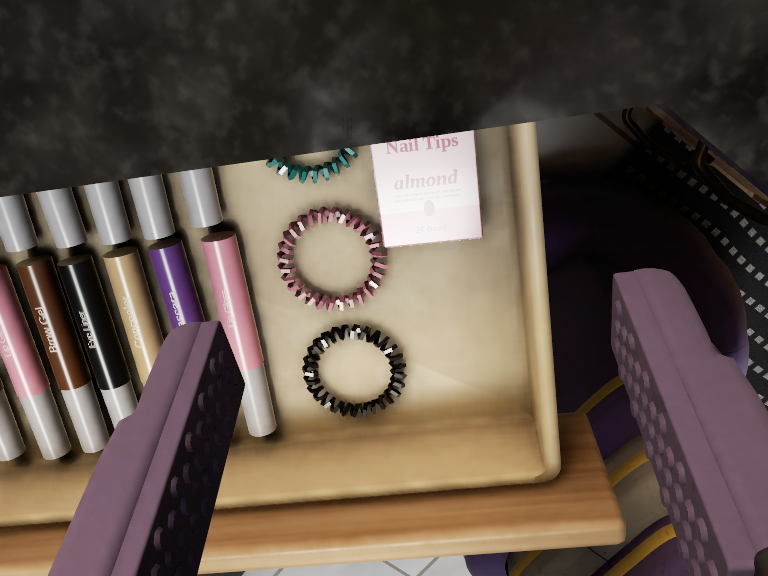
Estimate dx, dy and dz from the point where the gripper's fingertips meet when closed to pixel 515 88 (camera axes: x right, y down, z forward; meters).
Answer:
(0.036, -0.071, 0.096)

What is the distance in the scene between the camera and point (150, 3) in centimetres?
22.4

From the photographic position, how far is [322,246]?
0.380 metres

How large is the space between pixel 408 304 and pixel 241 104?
0.592 ft

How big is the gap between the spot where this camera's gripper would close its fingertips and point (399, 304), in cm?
26.0

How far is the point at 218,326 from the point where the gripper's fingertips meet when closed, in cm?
3.6

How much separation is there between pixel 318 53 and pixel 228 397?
13.7 cm

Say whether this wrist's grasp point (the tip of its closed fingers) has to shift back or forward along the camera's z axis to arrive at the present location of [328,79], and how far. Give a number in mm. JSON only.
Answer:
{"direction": "forward", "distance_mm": 99}

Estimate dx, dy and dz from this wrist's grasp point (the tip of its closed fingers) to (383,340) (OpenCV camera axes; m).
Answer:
(-0.006, 0.021, 0.259)

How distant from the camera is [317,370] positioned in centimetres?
40.9

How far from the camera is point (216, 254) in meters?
0.366

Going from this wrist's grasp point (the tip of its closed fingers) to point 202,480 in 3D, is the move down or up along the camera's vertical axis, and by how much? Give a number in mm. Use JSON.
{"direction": "down", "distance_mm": 22}

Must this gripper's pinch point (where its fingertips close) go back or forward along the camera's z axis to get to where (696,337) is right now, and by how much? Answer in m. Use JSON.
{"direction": "back", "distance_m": 0.025}

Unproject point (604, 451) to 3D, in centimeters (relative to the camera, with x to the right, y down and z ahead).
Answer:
(17.7, 13.1, 57.2)

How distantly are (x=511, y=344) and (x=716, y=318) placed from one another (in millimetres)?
568

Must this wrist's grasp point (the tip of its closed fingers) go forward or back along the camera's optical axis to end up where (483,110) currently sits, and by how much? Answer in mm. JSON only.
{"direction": "forward", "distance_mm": 99}

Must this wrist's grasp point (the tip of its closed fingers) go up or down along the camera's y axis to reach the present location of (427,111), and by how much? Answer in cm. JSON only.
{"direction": "up", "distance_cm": 6.5}

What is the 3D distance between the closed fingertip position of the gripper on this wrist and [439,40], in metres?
0.126

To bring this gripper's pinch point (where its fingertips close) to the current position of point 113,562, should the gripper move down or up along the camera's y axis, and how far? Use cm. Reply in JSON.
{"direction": "down", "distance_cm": 2.7}

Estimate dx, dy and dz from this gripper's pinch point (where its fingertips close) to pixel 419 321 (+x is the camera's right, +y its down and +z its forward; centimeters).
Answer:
(1.4, 1.1, 26.3)
